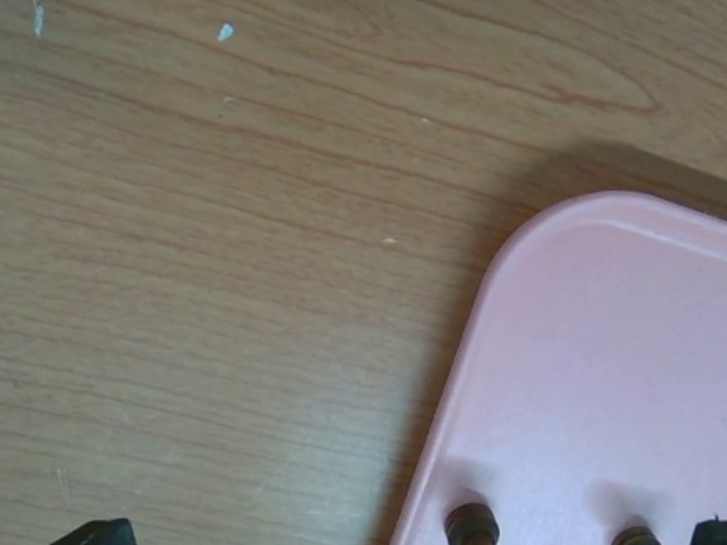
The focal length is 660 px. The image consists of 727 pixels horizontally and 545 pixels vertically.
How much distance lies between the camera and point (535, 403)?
0.603ft

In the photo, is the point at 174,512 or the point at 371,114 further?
the point at 174,512

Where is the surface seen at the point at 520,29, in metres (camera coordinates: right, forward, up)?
(0.039, 0.162, 0.059)

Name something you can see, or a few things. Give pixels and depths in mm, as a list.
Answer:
- pink plastic tray (682, 340): 182 mm

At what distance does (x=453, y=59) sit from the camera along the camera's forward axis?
163 mm

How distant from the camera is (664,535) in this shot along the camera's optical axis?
19.9cm

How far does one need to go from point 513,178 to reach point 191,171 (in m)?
0.081

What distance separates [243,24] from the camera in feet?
0.517

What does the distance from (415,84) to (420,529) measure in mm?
126

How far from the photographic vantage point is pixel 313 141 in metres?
0.165

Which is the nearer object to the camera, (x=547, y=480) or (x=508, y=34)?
(x=508, y=34)

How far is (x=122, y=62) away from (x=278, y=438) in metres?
0.103

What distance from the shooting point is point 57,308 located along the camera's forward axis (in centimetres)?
17.0

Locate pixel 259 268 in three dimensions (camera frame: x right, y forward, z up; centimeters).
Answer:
(-2.6, 17.1, 0.1)

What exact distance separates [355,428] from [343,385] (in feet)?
0.046

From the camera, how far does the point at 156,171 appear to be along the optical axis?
0.538 feet

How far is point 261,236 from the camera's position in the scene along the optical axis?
17.0 centimetres
